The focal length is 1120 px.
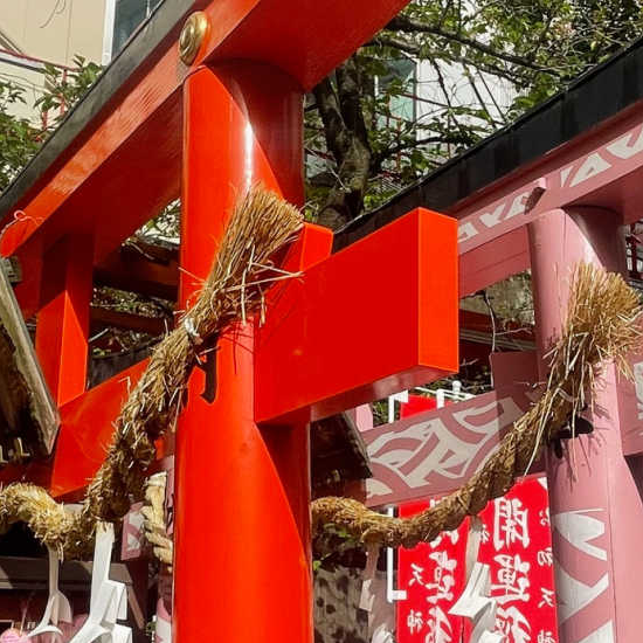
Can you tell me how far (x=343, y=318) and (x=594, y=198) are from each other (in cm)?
140

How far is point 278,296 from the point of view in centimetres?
275

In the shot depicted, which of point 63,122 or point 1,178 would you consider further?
point 1,178

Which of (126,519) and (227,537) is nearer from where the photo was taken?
(227,537)

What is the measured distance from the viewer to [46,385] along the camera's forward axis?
3.89m

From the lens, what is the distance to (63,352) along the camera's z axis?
4511mm

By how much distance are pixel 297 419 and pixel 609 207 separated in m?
1.46

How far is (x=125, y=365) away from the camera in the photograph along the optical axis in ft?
19.4

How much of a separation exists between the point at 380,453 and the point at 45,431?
1195 millimetres

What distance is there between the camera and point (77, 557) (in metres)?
3.56

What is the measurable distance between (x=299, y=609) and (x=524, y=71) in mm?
6015

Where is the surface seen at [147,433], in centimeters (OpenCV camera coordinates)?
(-42, 27, 288)

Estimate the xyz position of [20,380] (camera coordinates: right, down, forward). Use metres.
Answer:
(-0.97, 0.19, 3.82)

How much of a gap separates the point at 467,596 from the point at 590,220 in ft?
4.13

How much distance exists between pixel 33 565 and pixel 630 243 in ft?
23.2

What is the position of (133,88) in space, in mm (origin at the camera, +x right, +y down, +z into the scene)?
(-581, -733, 3576)

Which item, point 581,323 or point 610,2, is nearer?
point 581,323

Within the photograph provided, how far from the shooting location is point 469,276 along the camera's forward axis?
4.16 metres

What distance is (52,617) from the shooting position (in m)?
3.78

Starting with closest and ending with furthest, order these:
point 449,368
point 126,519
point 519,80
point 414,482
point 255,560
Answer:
point 449,368
point 255,560
point 414,482
point 126,519
point 519,80

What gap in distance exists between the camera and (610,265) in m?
3.61

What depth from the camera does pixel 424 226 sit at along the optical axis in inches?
90.2

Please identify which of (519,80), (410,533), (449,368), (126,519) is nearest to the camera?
(449,368)
